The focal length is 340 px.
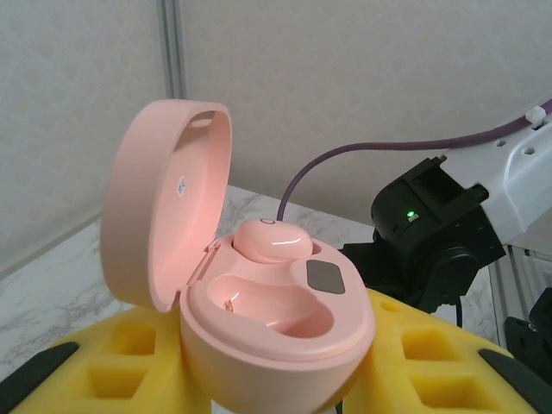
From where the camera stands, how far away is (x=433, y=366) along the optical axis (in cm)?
5.5

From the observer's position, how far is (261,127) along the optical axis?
0.767m

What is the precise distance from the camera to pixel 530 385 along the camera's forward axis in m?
0.051

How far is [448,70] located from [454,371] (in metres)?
0.634

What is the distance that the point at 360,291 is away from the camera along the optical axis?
0.073 metres

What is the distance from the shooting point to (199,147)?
0.087 metres

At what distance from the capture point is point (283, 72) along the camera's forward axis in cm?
68.7

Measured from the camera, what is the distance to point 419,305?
0.231m

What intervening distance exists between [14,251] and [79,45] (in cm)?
36.1

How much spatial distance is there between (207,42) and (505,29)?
21.63 inches

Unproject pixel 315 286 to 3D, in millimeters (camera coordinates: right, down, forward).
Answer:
(9, 17, 72)

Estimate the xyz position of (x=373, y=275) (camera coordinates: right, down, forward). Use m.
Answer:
(0.075, 0.052, 0.254)

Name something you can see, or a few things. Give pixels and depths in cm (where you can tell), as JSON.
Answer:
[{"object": "seated earbud", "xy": [272, 241], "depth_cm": 8.4}, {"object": "pink charging case", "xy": [285, 331]}]

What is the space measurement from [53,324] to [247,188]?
517 millimetres

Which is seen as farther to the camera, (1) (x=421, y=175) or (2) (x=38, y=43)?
(2) (x=38, y=43)

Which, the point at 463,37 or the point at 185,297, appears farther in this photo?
the point at 463,37

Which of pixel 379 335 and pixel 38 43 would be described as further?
pixel 38 43

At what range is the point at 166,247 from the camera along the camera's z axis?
74mm
